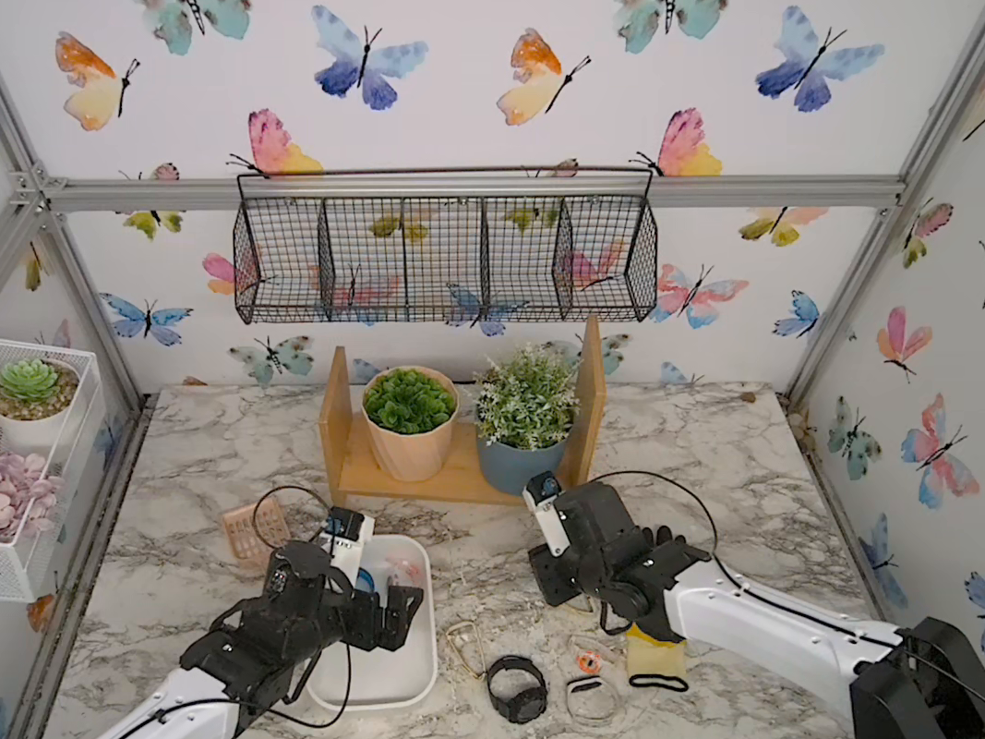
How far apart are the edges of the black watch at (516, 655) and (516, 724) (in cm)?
8.9
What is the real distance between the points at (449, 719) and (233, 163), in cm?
79.1
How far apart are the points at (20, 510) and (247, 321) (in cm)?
42.3
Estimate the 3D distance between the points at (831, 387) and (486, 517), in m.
0.66
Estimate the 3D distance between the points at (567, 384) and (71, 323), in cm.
76.2
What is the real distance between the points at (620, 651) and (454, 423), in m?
0.38
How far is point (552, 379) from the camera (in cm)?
91.3
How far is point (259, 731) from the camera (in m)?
0.87
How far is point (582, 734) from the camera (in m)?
0.87
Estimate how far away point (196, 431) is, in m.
1.19
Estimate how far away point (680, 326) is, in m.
1.17
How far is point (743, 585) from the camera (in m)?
0.58
